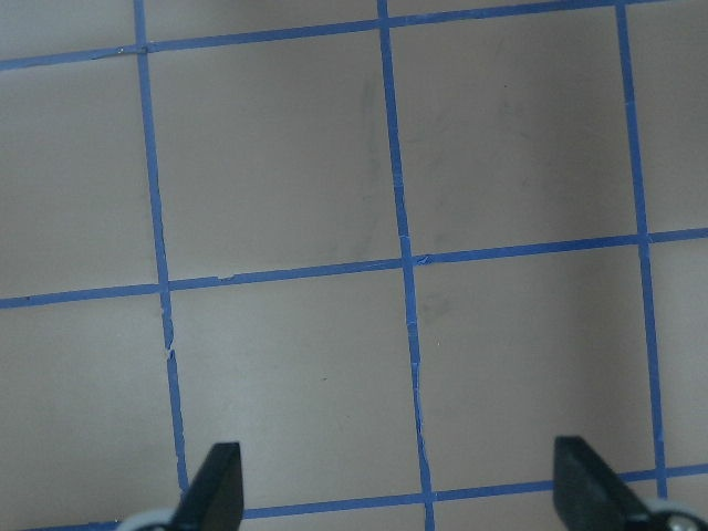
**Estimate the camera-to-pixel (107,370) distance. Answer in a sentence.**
It's roughly 20.0 inches from the lens.

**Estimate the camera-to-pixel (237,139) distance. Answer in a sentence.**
It's roughly 19.9 inches from the lens.

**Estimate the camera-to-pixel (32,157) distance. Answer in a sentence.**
It's roughly 19.9 inches from the lens.

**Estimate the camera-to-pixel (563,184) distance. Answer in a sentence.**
It's roughly 19.9 inches from the lens.

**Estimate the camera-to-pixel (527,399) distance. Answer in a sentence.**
It's roughly 20.0 inches from the lens.

